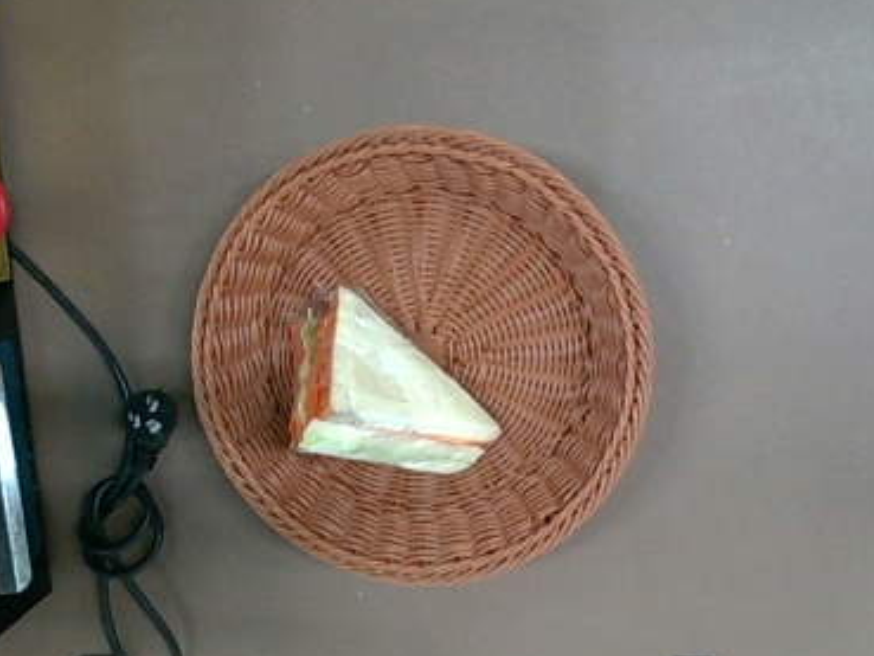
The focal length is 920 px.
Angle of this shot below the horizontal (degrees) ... 81
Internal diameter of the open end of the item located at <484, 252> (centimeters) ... 27.3
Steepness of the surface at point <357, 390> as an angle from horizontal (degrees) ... 65
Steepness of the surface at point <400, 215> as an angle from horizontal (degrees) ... 1
